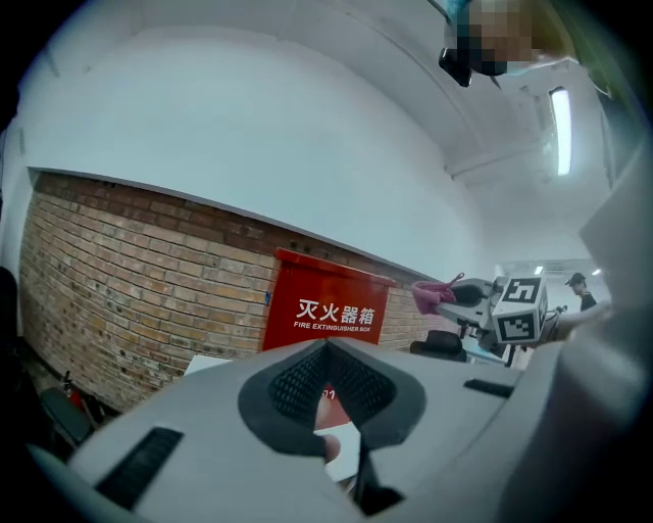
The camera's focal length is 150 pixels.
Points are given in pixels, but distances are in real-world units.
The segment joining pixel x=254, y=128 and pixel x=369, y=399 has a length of 36.5 in.
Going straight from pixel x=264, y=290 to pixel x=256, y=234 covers 10.7 in.
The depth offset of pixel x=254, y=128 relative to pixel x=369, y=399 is 19.2 in.
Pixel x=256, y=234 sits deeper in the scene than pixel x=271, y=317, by 15.1 in.
